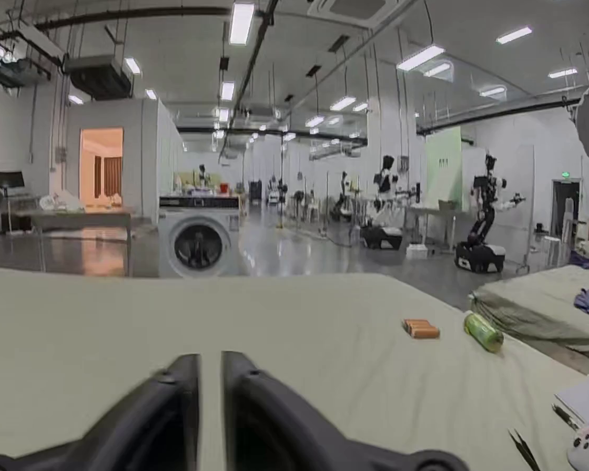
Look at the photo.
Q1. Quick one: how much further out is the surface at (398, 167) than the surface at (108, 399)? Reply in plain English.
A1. The surface at (398, 167) is more remote from the camera than the surface at (108, 399) by 6.75 meters.

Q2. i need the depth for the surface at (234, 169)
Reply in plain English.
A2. The picture puts the surface at (234, 169) at a depth of 7.93 meters.

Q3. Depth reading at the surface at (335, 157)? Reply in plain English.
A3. Measured from the camera, the surface at (335, 157) is 8.54 meters away.

